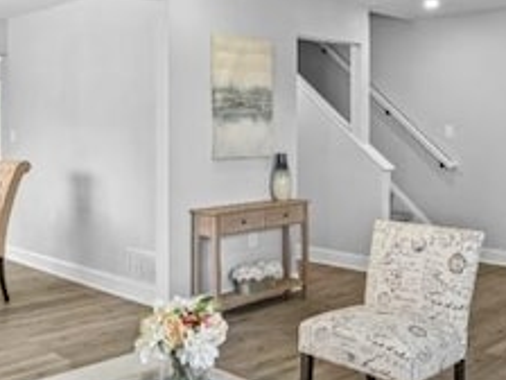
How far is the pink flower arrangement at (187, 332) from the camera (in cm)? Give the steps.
Edges: (138, 332), (228, 332)
Physical size ≈ 26.4 cm
Size in the image = 228 - 138 = 90 px
Focal length ≈ 690 px
Depth = focal length * physical size / size in the image = 690 * 26.4 / 90 = 202.4 cm
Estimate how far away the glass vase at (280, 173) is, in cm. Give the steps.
Edges: (280, 152), (280, 200)
Physical size ≈ 37.2 cm
Size in the image = 200 - 152 = 48 px
Depth = focal length * physical size / size in the image = 690 * 37.2 / 48 = 534.8 cm
